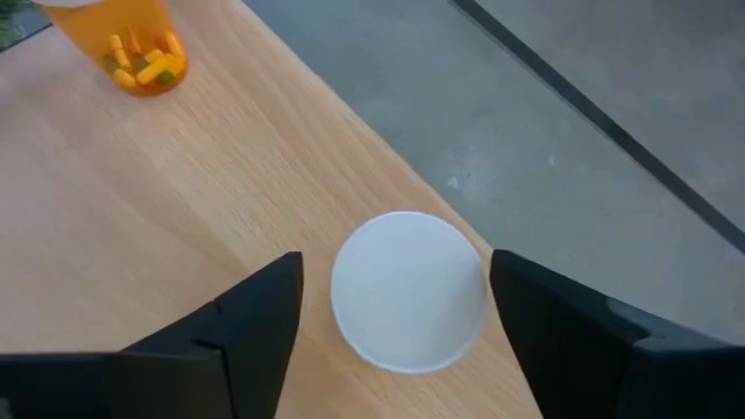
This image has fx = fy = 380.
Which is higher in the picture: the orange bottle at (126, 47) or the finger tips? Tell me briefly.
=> In the picture, the orange bottle at (126, 47) appears higher than the finger tips.
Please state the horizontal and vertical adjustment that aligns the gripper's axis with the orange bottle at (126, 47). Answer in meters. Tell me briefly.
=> You'd move 0.113m left and 0.064m up.
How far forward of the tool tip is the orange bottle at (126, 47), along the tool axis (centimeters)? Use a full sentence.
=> The fingertips would come level with the orange bottle at (126, 47) after a forward move of 7.7cm.
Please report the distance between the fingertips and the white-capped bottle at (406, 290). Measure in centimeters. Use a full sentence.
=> Distance from the claw tips to the white-capped bottle at (406, 290) is estimated at 0.5cm.
